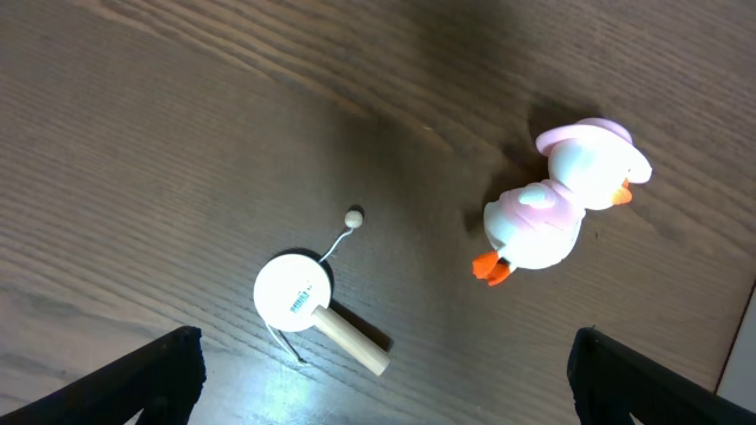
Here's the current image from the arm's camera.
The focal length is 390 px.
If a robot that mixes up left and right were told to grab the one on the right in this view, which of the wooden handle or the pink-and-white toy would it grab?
The wooden handle

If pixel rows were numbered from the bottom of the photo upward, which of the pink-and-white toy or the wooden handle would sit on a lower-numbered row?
The wooden handle

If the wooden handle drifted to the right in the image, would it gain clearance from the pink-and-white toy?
No

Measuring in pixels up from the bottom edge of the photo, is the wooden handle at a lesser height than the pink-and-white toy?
Yes

